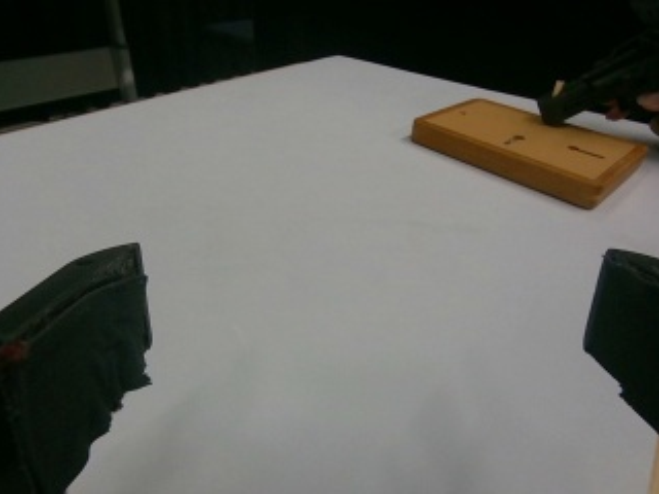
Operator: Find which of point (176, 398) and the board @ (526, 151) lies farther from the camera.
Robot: the board @ (526, 151)
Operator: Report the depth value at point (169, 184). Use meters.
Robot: 0.330 meters
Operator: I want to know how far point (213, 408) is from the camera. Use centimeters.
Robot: 17.7 centimeters
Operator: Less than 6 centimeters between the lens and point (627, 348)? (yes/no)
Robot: no
